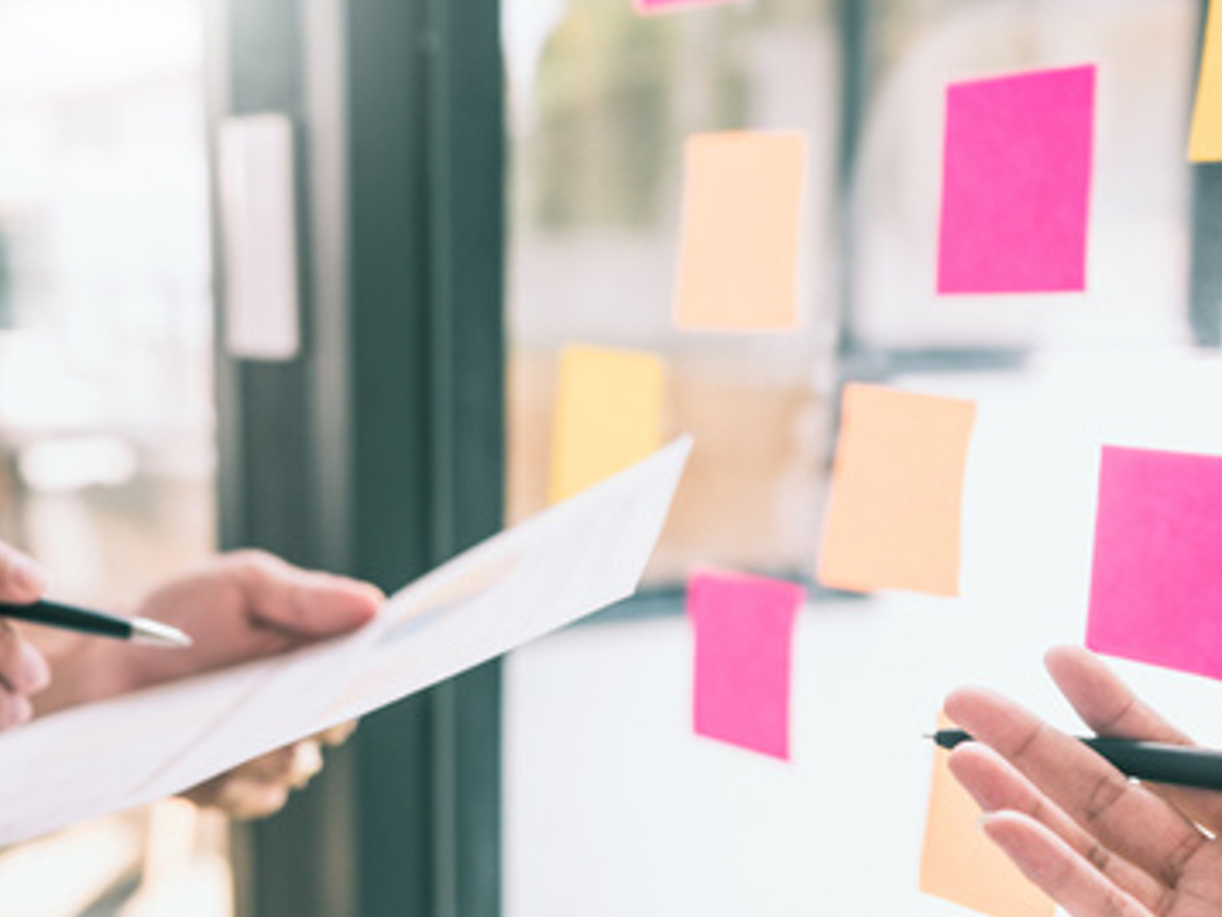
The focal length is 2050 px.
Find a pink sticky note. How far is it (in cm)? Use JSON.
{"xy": [1179, 561], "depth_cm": 63.1}
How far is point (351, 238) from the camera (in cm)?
91.4
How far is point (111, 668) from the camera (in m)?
0.888
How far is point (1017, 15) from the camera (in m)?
0.670
